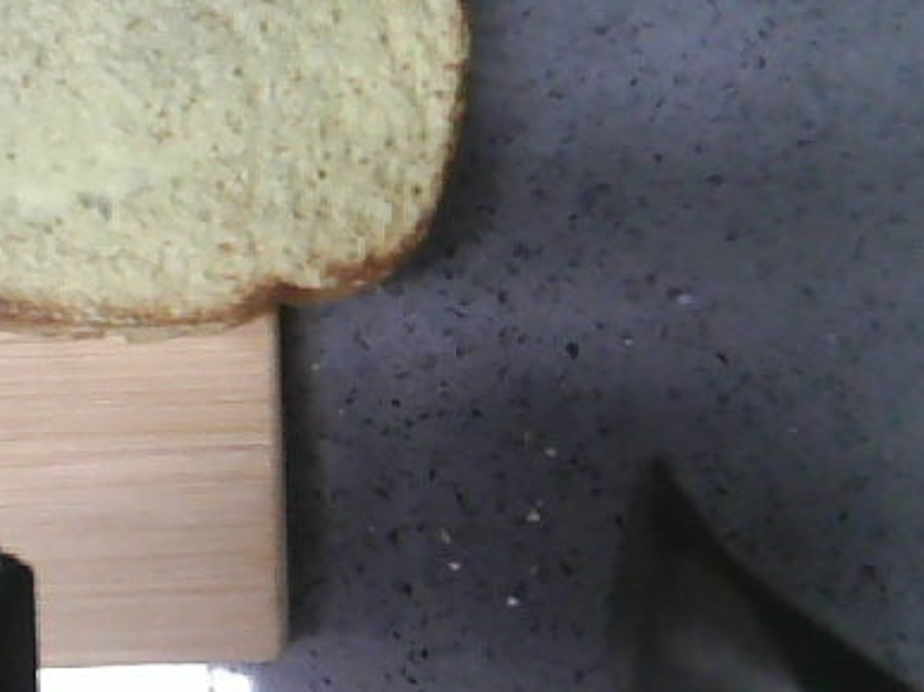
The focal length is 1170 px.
<question>Give the straight-line distance between the bread at (106,48) and the tool tip.</question>
<answer>about 142mm</answer>
